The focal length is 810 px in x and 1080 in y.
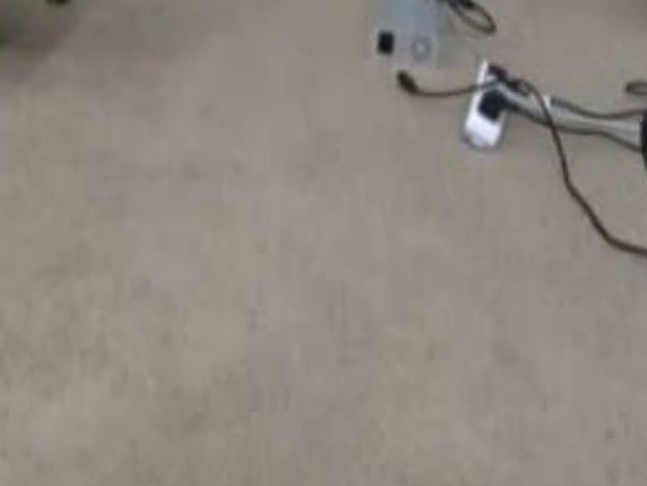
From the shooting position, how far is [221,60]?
1.469 meters

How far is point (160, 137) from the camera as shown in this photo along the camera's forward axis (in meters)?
1.204

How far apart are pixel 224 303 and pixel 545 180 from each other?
54.1 centimetres

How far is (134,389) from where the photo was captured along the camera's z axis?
79.4cm

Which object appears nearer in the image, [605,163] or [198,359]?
[198,359]

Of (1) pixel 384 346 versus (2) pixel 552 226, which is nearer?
(1) pixel 384 346

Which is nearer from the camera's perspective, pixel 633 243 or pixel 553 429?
pixel 553 429

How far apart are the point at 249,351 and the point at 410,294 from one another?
0.212m

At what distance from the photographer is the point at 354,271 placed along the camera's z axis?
38.78 inches

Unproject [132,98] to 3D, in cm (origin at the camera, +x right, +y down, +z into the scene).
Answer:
(-32.1, -18.2, 131.0)

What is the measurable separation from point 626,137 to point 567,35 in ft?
1.487

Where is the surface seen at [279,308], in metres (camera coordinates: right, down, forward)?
(-0.053, 0.054, 0.914)

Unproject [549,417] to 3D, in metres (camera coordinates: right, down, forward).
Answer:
(0.218, 0.126, 0.828)

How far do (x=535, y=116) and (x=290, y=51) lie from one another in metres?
0.462

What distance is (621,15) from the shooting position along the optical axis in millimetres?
1862

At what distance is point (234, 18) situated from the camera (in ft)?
5.421

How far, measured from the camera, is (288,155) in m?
1.202

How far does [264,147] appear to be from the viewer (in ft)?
3.983

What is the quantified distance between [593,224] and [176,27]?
867 mm

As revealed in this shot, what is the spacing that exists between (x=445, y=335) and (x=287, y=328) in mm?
174

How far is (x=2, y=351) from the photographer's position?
2.671 ft
